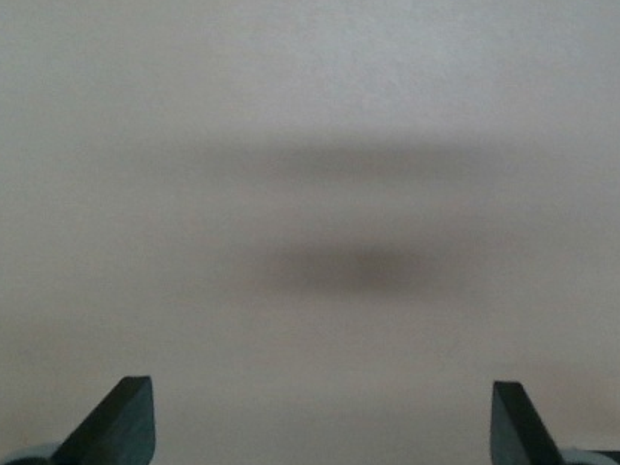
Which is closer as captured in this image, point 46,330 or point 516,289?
point 516,289

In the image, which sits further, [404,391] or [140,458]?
[404,391]

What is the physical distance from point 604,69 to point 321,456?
0.38m

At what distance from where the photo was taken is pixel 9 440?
20.66 inches

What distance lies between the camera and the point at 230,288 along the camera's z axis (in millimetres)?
467

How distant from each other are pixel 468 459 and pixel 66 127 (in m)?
0.41

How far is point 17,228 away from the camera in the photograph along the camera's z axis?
477mm

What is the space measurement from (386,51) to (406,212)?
12.1 cm

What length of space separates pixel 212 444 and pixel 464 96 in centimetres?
34.9

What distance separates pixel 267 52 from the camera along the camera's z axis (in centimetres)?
41.9

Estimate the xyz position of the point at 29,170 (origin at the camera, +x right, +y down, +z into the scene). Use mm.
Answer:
(-216, -49, 463)

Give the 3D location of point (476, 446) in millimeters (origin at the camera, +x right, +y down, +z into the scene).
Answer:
(137, 175, 476)

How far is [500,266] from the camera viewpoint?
1.433 feet

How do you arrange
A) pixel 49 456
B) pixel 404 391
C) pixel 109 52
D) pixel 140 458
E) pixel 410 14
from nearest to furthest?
pixel 49 456
pixel 140 458
pixel 410 14
pixel 109 52
pixel 404 391

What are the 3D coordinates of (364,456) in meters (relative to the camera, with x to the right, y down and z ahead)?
(0.046, 0.185, 0.490)

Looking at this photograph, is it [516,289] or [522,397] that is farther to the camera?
[516,289]

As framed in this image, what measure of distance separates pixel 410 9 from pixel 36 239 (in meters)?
0.34

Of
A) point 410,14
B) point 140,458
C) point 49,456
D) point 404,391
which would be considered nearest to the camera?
point 49,456

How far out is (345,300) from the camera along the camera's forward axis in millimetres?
459

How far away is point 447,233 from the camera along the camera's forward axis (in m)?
0.43

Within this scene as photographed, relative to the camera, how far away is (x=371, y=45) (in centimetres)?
40.8

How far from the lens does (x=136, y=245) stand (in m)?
0.47

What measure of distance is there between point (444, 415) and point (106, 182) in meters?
0.33
